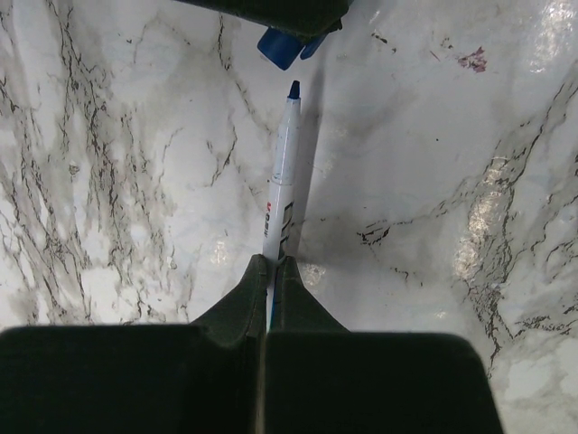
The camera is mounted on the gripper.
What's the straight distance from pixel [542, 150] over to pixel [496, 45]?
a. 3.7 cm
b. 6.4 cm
a. 3.7 cm

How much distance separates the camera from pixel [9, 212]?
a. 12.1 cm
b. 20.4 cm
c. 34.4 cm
b. 20.4 cm

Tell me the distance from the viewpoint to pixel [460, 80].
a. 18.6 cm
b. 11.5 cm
b. 11.5 cm

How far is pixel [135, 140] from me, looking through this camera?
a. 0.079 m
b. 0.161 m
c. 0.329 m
b. 0.161 m

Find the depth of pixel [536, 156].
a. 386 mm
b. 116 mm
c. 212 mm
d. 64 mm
b. 116 mm

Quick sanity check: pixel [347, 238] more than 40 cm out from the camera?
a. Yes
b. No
b. No

